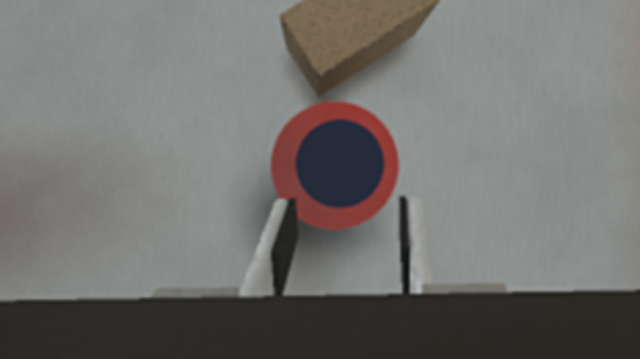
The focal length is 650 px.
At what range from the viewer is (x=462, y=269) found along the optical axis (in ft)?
1.283

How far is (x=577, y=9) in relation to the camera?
0.389 m

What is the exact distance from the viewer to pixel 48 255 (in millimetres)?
389

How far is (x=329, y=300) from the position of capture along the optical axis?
73mm

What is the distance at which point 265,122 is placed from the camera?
389mm

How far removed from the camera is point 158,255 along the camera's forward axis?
390 millimetres

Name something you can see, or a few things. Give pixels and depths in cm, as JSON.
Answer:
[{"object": "bottle", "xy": [335, 165], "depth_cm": 22.0}, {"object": "box", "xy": [357, 17], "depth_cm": 30.2}]

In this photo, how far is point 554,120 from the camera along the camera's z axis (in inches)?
15.35

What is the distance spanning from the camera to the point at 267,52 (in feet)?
1.274
